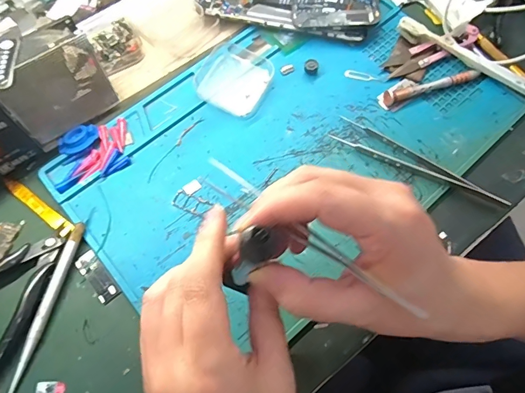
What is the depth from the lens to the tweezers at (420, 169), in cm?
33.6
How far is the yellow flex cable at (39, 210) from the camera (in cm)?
33.5
